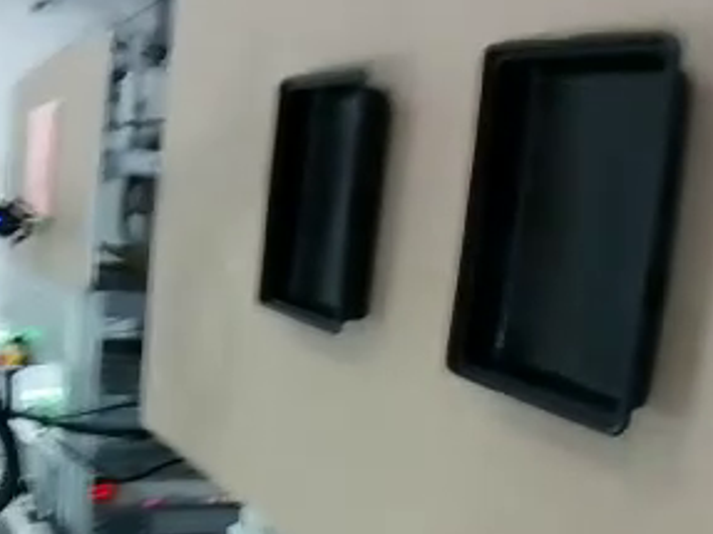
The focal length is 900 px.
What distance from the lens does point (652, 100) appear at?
431 millimetres

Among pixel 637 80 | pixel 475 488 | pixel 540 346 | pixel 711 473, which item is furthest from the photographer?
pixel 475 488

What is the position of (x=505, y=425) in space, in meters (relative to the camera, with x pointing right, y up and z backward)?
(0.088, -0.091, -0.510)

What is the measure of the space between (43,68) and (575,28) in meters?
2.189

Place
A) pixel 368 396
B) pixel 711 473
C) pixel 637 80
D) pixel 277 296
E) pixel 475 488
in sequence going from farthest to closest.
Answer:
pixel 277 296 > pixel 368 396 > pixel 475 488 > pixel 637 80 > pixel 711 473

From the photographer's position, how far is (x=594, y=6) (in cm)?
47.1

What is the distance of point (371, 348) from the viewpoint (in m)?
0.635

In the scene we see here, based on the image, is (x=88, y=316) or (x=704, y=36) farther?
(x=88, y=316)

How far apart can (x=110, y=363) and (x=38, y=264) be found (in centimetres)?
45.3

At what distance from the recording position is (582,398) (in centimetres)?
43.0

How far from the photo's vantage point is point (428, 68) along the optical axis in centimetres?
60.1

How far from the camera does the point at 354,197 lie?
2.034 ft

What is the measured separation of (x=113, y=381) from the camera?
200.0cm

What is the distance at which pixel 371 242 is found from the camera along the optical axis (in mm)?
640

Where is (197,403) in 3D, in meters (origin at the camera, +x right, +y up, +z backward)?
(-0.165, -0.142, -0.906)

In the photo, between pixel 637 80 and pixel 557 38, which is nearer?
pixel 637 80

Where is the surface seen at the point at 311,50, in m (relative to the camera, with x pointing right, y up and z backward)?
(-0.034, 0.184, -0.740)

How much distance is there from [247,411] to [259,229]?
0.167 meters

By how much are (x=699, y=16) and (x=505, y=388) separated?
22.0 centimetres

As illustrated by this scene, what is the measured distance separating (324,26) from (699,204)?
40.5cm

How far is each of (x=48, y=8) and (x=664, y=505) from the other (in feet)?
11.728

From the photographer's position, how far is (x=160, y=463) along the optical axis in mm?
2282

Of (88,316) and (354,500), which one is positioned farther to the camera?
(88,316)
